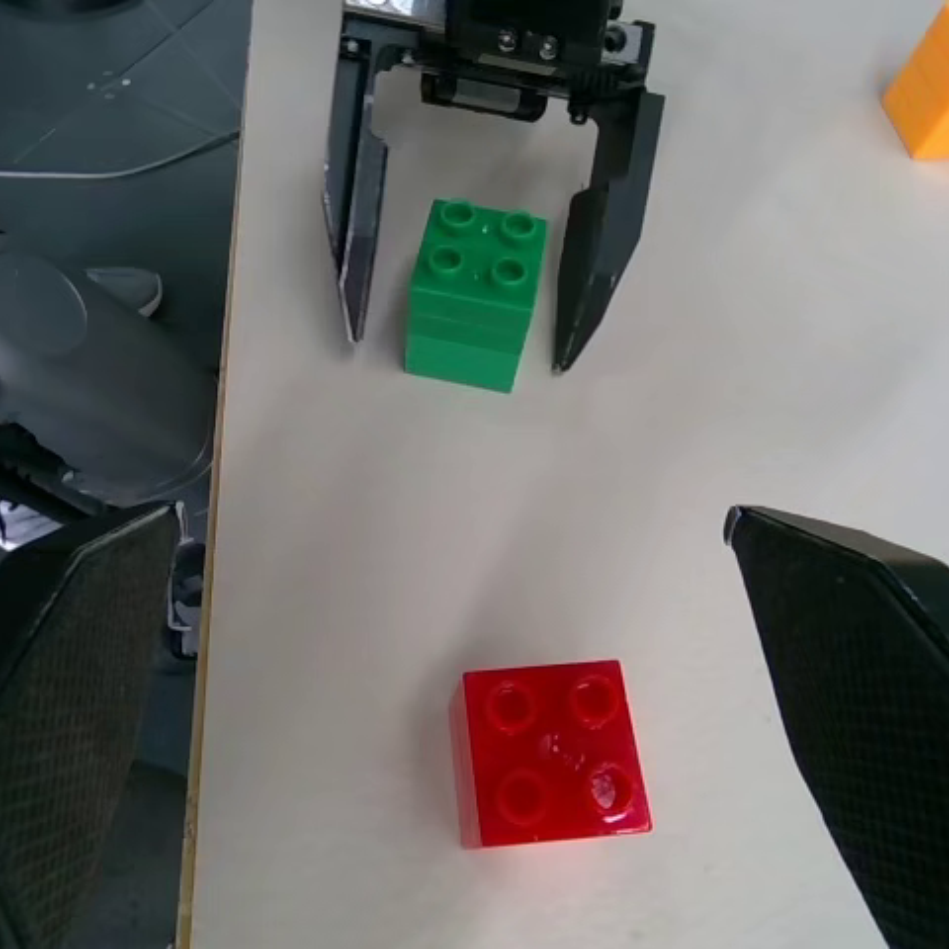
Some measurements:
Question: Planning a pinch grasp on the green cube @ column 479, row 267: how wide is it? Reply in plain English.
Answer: The green cube @ column 479, row 267 measures 3cm across.

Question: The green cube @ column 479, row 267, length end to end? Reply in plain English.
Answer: The object referred to as the green cube @ column 479, row 267 is roughly 4cm long.

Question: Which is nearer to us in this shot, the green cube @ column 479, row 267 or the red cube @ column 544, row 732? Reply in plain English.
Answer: Looking at the green cube @ column 479, row 267 and the red cube @ column 544, row 732, the camera sits closer to the red cube.

